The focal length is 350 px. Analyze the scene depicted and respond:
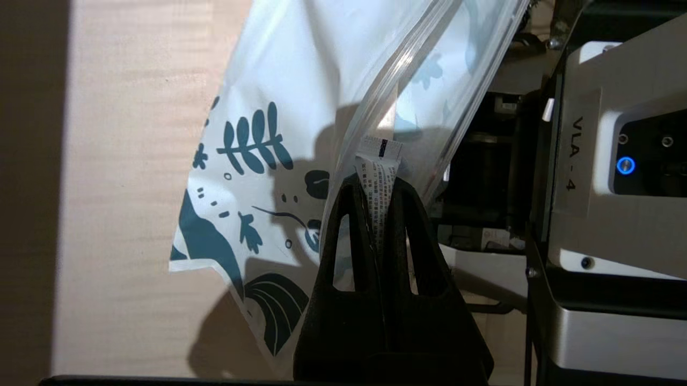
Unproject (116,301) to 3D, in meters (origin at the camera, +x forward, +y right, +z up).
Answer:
(0.202, -0.132, -0.060)

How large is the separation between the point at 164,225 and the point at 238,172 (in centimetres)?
5.6

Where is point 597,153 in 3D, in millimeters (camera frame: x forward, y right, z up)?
(262, 194, 35)

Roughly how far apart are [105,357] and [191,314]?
57 mm

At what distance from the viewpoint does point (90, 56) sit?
0.195m

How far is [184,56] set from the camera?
195 millimetres

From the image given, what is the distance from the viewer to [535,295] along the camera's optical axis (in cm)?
33.1

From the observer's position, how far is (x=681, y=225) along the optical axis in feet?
0.620

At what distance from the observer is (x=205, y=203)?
0.627ft

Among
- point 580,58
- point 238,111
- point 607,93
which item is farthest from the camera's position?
point 580,58

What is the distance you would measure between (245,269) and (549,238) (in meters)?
0.275

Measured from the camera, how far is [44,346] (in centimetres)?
20.3

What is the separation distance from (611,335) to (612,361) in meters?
0.023

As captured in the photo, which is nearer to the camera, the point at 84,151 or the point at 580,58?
the point at 84,151

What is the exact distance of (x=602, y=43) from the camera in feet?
0.950

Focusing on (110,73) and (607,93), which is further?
(607,93)

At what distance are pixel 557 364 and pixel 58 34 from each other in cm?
43.1

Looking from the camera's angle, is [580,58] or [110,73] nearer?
[110,73]

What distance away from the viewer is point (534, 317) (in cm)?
33.3

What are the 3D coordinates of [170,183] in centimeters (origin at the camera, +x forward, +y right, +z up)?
(19.9, -9.8, 0.9)

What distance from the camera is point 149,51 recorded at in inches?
7.67

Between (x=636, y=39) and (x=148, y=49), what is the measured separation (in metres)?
0.309

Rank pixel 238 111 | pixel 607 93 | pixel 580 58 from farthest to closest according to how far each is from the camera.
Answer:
1. pixel 580 58
2. pixel 607 93
3. pixel 238 111
